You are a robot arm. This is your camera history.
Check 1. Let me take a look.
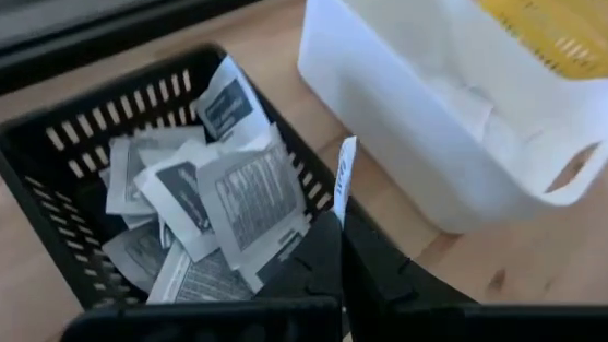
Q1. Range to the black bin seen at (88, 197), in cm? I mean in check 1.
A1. The black bin seen at (88, 197) is at a depth of 18.8 cm.

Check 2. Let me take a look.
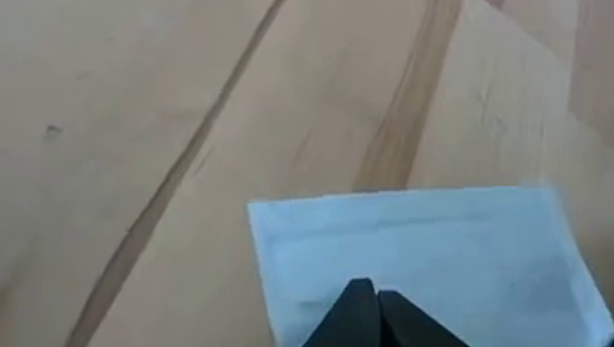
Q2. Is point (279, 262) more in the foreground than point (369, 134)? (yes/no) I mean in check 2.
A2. yes

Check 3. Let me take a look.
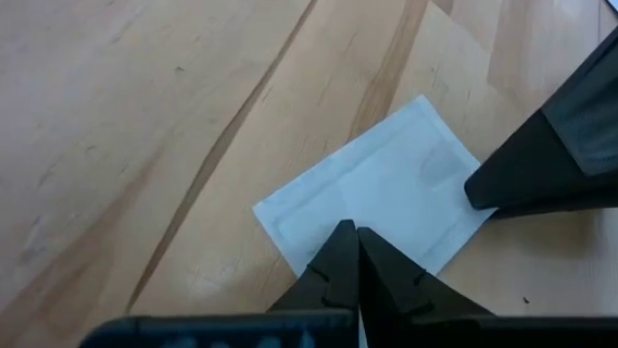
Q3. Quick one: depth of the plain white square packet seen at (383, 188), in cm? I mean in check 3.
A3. The camera sees the plain white square packet seen at (383, 188) at a depth of 12.2 cm.

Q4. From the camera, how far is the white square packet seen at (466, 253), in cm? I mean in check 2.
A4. Looking through the camera, the white square packet seen at (466, 253) is about 12.6 cm away.

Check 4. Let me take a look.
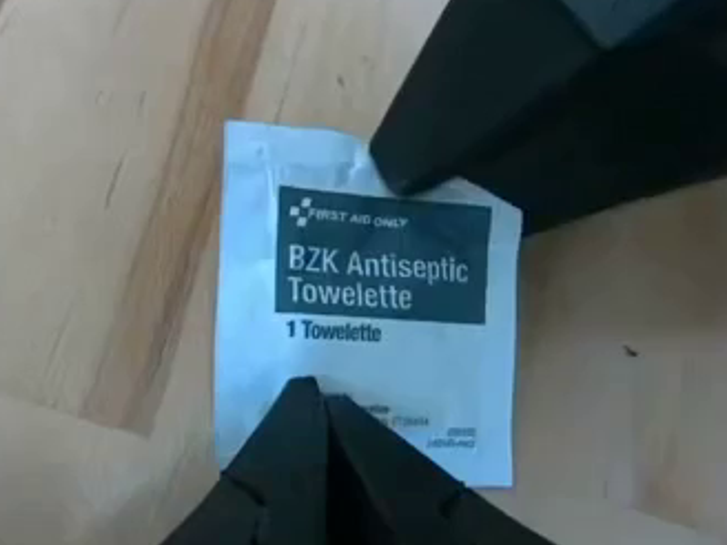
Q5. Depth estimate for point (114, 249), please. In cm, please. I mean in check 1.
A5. From the lens, point (114, 249) is about 17.2 cm away.

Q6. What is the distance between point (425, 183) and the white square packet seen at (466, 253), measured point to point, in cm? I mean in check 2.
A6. The vector from point (425, 183) to the white square packet seen at (466, 253) has a length of 1.8 cm.

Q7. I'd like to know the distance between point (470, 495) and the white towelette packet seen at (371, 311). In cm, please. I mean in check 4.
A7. Between point (470, 495) and the white towelette packet seen at (371, 311), the distance is 4.7 cm.

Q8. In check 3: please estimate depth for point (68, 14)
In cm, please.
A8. The distance from the camera to point (68, 14) comes out to 10.2 cm.

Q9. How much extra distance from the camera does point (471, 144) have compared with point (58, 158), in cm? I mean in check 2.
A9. The depth gap between point (58, 158) and the farther point (471, 144) is 3.6 cm.

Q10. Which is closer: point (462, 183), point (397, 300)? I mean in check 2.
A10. Between point (462, 183) and point (397, 300), the lens is nearest to point (397, 300).

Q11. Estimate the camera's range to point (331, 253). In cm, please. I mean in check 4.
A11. From the lens, point (331, 253) is about 11.9 cm away.

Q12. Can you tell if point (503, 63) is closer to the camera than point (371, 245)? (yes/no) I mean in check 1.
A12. no

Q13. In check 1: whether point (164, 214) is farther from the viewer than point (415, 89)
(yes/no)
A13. no

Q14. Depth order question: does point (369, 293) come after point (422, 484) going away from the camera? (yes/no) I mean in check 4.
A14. yes

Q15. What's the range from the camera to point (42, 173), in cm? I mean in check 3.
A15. From where the picture was taken, point (42, 173) is about 9.2 cm away.

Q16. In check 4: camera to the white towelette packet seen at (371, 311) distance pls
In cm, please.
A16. The distance from the camera to the white towelette packet seen at (371, 311) comes out to 11.8 cm.

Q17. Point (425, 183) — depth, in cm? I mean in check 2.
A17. The camera is separated from point (425, 183) by 13.0 cm.

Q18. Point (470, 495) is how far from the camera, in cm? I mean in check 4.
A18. In camera coordinates, point (470, 495) has a depth of 7.5 cm.

